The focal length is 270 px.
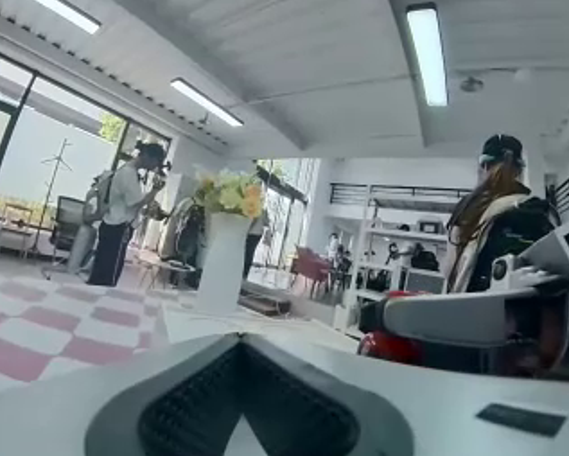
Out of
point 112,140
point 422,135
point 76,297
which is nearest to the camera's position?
point 76,297

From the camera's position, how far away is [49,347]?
250 millimetres

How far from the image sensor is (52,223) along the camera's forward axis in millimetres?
3053

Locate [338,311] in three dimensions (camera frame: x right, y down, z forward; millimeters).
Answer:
(713, 1100, 3560)

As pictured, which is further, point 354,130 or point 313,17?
point 354,130

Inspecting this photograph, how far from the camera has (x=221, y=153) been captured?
5058 millimetres

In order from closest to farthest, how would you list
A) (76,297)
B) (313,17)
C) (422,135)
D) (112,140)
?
1. (76,297)
2. (313,17)
3. (422,135)
4. (112,140)

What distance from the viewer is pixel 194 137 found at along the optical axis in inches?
187.69

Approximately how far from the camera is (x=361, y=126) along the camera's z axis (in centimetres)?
379.5

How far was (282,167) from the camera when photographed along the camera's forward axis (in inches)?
188.40

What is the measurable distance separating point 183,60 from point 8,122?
2.736 meters

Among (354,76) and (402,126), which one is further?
(402,126)

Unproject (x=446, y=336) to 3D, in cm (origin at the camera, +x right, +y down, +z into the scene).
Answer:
(8.9, 6.1, 13.9)

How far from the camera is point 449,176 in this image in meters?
4.888

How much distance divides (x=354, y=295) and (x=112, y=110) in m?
4.750

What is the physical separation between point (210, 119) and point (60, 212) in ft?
9.379

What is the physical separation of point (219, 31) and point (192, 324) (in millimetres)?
2920

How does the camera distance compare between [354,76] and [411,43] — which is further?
[354,76]

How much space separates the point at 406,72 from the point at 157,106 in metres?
3.950

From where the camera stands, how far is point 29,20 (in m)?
1.924

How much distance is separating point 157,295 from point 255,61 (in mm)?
2925

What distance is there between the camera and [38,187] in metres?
2.919

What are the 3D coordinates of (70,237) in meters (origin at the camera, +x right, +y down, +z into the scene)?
(-2.549, 0.188, 2.693)
